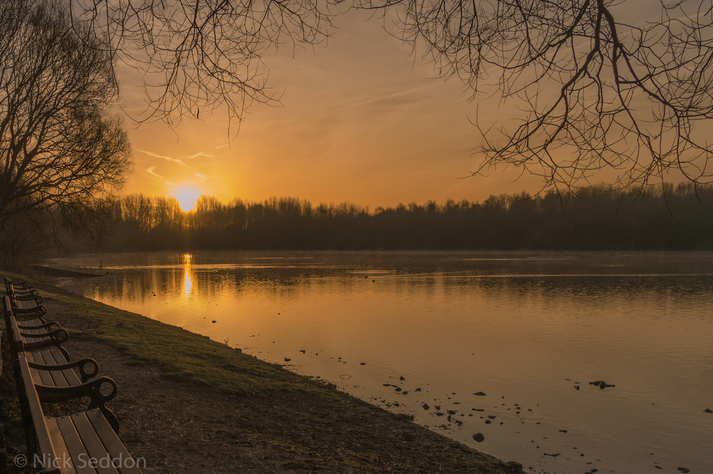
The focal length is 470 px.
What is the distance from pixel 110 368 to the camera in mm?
7270

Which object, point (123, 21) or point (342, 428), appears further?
point (342, 428)

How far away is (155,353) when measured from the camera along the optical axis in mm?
8656

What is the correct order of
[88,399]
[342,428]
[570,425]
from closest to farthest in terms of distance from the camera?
[88,399] < [342,428] < [570,425]

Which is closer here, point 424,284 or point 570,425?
point 570,425

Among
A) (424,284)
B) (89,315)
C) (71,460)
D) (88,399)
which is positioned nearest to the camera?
(71,460)

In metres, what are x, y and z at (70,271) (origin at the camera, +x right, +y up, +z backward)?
(-24.16, -2.91, -40.00)

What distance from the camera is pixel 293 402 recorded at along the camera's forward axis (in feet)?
24.7

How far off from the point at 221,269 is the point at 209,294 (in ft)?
81.0

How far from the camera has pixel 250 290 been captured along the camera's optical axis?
2928 centimetres

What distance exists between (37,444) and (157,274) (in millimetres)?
43706

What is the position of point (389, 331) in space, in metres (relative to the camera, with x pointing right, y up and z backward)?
(1.11, -3.23, -16.16)

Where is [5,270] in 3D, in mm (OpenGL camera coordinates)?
(-20263, -1931, -27359)

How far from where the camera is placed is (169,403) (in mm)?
6039

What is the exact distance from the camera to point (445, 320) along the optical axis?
723 inches

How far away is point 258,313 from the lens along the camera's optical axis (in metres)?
20.3

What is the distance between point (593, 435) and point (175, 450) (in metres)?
6.39

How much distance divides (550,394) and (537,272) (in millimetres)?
34708

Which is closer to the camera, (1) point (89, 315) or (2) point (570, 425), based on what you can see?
(2) point (570, 425)

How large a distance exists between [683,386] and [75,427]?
1150 centimetres

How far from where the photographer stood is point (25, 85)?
49.1ft

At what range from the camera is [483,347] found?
45.4 feet

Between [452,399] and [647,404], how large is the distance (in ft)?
12.3
